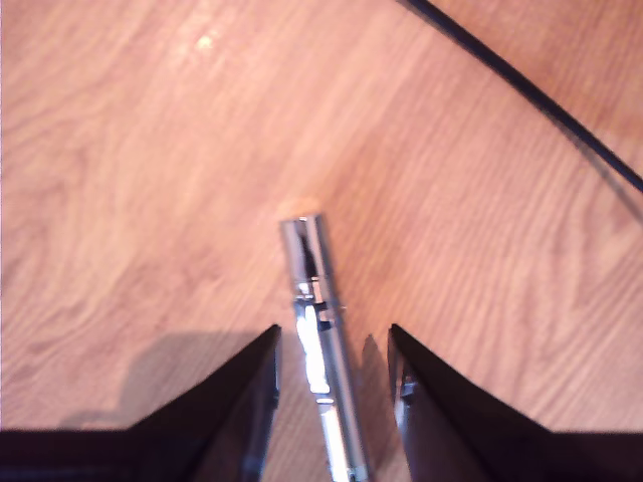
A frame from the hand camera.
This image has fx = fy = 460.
- the point at (158, 39) camera distance (millimetres): 152
- the light-brown wooden worktop at (131, 181) observed depth (millimetres): 155
- the point at (402, 195) camera distance (millimetres): 173
- depth reading for the point at (170, 390) (millimetres): 163
